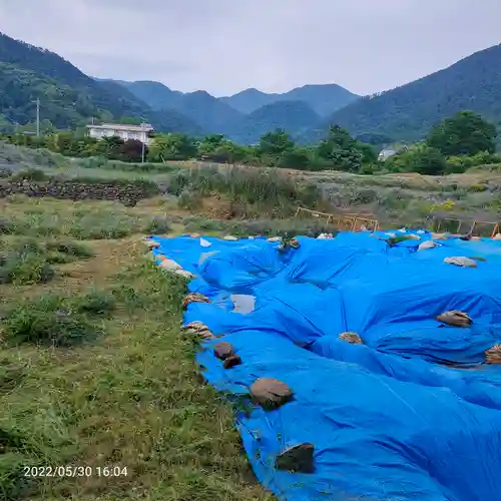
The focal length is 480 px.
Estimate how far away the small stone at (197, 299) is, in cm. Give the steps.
Edge pixels: (182, 304), (209, 298)
Real size ~ 24.9 cm
Apparent size = sqrt((209 - 182)**2 + (304 - 298)**2) = 28 px
Distance from the camera = focal length * real size / apparent size = 480 * 24.9 / 28 = 426.9 cm
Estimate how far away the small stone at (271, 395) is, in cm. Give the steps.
Edge pixels: (249, 394), (293, 394)
Real size ~ 23.8 cm
Apparent size = 293 - 249 = 44 px
Distance from the camera = focal length * real size / apparent size = 480 * 23.8 / 44 = 259.6 cm
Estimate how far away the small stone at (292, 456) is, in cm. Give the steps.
Edge pixels: (274, 460), (314, 460)
Real size ~ 17.2 cm
Apparent size = 314 - 274 = 40 px
Distance from the camera = focal length * real size / apparent size = 480 * 17.2 / 40 = 206.4 cm
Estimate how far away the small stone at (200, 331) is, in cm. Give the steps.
Edge pixels: (182, 325), (215, 337)
Real size ~ 27.1 cm
Apparent size = sqrt((215 - 182)**2 + (337 - 325)**2) = 35 px
Distance from the camera = focal length * real size / apparent size = 480 * 27.1 / 35 = 371.7 cm
